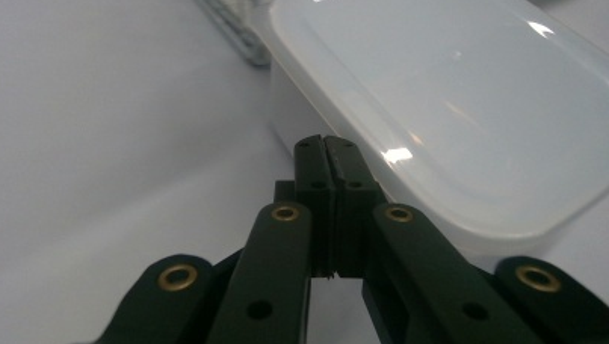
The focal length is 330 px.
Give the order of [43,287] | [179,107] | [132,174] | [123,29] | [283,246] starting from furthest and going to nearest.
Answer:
[123,29], [179,107], [132,174], [43,287], [283,246]

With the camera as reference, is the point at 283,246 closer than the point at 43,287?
Yes

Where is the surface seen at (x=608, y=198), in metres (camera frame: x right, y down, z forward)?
(0.161, 0.014, 0.175)

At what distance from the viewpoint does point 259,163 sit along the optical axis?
0.157 m

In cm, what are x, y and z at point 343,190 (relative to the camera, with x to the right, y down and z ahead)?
(1.0, 0.5, 8.3)

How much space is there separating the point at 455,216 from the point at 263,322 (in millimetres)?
68

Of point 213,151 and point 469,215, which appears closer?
point 469,215

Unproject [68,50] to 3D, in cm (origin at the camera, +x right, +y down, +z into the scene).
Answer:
(-13.0, -6.7, 17.8)

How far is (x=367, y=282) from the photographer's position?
0.270ft

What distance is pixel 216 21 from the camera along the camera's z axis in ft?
0.674

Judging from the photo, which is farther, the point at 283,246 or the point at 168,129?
the point at 168,129

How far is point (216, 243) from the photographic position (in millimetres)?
135

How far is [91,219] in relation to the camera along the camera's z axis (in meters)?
0.133

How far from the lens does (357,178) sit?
0.088 m

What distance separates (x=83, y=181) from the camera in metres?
0.141

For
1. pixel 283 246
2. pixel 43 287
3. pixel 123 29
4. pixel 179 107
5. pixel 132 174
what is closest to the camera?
pixel 283 246

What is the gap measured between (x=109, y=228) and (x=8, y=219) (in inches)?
1.55

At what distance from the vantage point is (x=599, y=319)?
0.053 meters

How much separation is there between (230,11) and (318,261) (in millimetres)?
175

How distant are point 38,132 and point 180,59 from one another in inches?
3.09

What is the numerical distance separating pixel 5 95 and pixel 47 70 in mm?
23

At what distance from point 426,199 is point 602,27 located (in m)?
0.287

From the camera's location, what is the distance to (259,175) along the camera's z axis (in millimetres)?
154
